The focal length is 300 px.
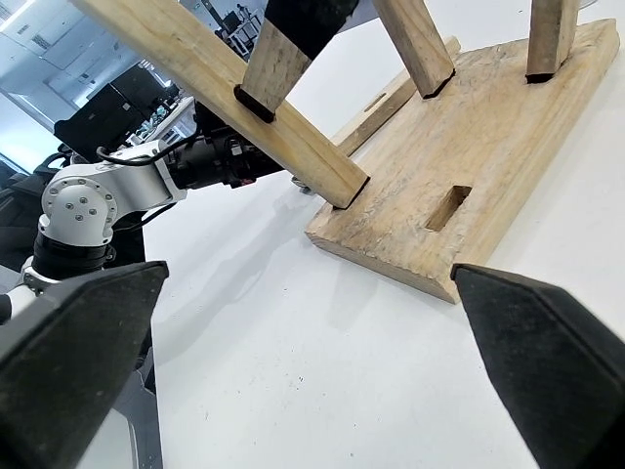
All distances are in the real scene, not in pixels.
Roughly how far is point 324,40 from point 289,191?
0.230 m

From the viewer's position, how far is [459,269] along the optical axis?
0.093 metres

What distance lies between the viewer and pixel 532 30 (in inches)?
7.32

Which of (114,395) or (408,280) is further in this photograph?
(408,280)

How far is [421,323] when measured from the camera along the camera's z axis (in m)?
0.171

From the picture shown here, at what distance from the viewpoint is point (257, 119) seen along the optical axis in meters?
0.204

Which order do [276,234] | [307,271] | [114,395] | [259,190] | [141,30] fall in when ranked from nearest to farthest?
[114,395]
[141,30]
[307,271]
[276,234]
[259,190]

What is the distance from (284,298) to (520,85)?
0.789 feet

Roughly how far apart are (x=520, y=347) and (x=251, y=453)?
17.6cm

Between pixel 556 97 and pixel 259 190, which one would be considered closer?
pixel 556 97

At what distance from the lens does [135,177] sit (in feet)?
0.967

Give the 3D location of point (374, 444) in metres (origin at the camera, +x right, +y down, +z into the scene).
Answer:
(0.031, 0.095, 0.147)

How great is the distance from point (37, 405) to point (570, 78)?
29.0cm

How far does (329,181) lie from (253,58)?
3.89 inches

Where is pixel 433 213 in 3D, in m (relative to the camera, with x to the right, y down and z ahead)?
(0.078, -0.024, 0.190)

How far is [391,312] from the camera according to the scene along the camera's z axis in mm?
187

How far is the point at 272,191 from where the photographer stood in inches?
16.07

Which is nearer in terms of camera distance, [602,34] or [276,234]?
[602,34]

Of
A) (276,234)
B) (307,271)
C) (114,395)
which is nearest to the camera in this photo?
(114,395)

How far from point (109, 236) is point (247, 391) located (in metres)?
0.230

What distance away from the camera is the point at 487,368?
80 millimetres

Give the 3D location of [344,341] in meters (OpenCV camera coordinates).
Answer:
(0.022, 0.059, 0.194)

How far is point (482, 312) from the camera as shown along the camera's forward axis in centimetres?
8.1
